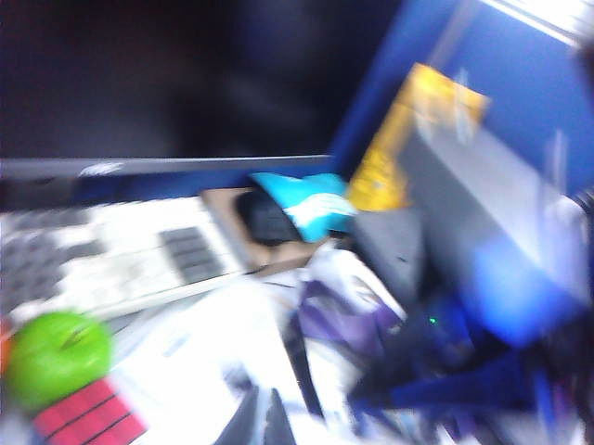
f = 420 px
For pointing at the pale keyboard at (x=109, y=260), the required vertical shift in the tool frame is down.
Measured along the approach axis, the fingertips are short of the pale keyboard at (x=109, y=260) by 305mm.
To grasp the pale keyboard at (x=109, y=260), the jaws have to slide left.
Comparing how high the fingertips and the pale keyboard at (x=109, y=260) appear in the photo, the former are lower.
